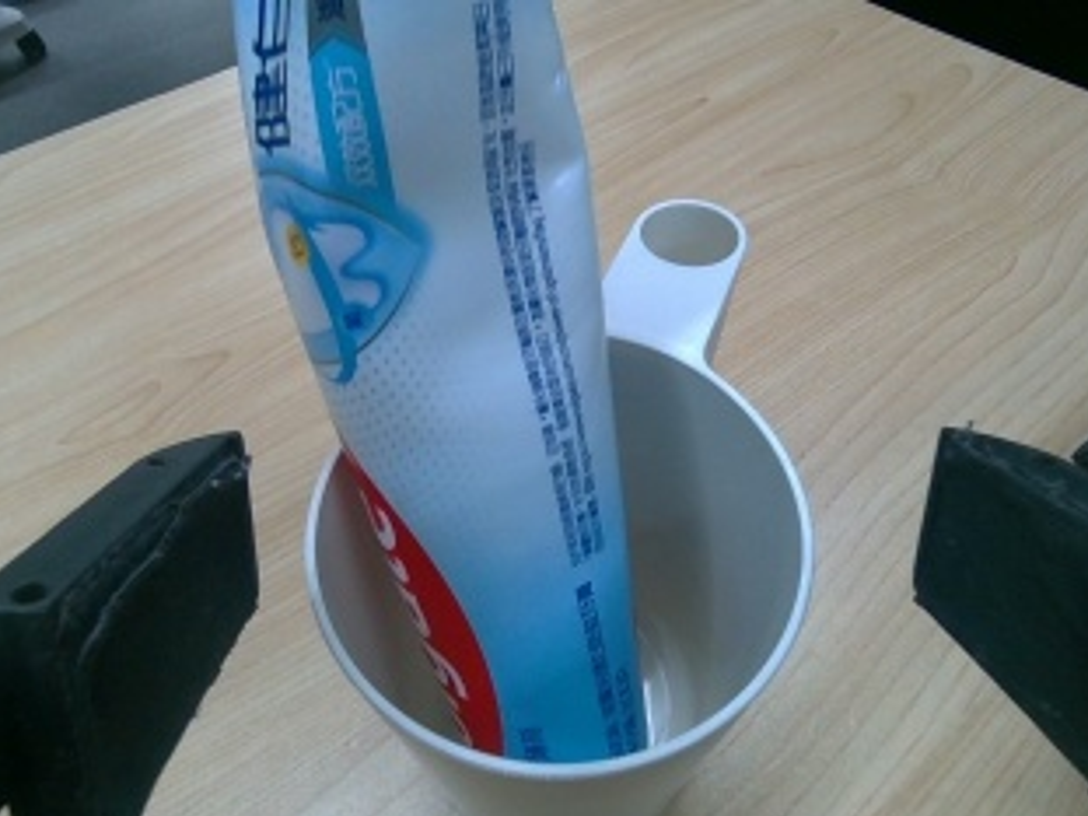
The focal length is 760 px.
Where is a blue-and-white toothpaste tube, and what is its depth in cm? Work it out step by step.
Location: (463, 299)
Edge pixels: (326, 393), (603, 354)
Apparent span = sqrt((603 - 326)**2 + (393 - 354)**2) = 280 px
Physical span ~ 4.1 cm
Depth = focal length * physical span / apparent span = 760 * 4.1 / 280 = 11.1 cm
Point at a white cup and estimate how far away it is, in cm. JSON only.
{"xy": [739, 527], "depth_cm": 13.5}
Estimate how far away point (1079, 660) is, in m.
0.07
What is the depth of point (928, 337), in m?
0.26
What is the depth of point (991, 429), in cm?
23.7
